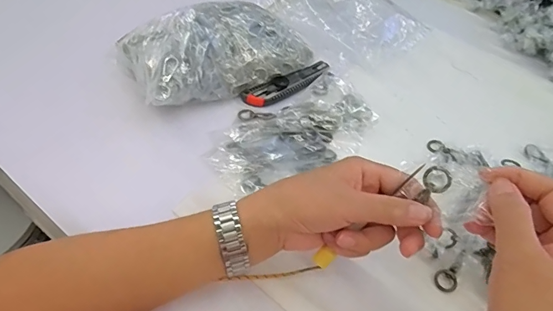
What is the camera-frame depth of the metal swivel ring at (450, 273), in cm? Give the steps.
Edges: (461, 250), (449, 293)
True size parallel to the image plane ≈ 4.5 cm
Apparent size = √((461 - 449)² + (293 - 250)²) = 45 px
Focal length ≈ 390 px
Distance = focal length × true size / apparent size = 390 × 4.5 / 45 = 39.0 cm
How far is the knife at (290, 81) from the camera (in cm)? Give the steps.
Edges: (245, 103), (329, 65)
True size parallel to the image plane ≈ 13.3 cm
Apparent size = √((329 - 245)² + (103 - 65)²) = 92 px
Distance = focal length × true size / apparent size = 390 × 13.3 / 92 = 56.4 cm
